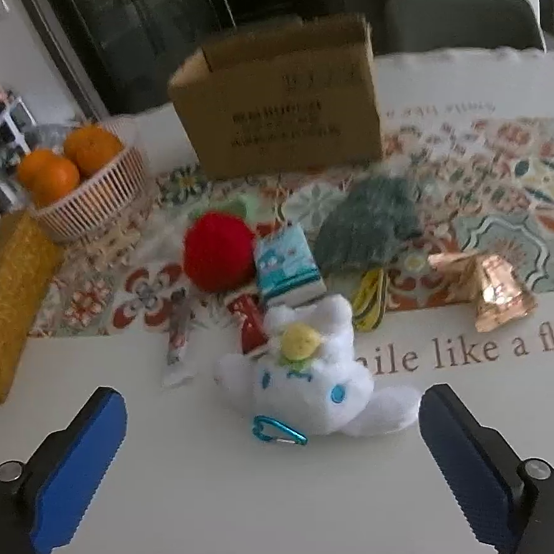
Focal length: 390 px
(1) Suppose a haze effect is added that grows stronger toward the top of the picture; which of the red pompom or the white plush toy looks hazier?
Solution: The red pompom.
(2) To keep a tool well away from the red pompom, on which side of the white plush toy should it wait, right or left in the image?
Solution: Right.
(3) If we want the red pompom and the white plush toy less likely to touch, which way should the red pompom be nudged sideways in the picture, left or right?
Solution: Left.
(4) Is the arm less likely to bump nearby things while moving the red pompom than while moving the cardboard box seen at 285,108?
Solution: Yes.
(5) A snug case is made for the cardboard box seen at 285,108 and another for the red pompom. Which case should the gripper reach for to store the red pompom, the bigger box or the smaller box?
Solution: The smaller box.
